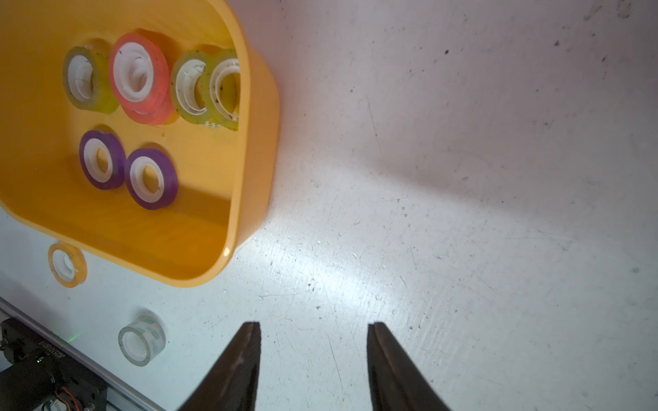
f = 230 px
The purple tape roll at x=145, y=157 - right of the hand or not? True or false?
False

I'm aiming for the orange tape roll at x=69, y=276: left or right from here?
Left

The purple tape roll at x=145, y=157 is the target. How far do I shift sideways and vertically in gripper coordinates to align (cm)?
Left by 16 centimeters / up by 3 centimeters

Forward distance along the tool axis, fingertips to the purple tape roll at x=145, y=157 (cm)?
14 centimeters

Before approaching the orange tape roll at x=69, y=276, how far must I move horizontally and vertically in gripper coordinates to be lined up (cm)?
Left by 31 centimeters / down by 11 centimeters

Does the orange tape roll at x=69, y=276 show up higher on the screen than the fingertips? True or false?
True

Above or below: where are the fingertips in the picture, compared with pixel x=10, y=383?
Above

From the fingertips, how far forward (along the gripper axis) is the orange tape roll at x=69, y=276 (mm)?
153 millimeters

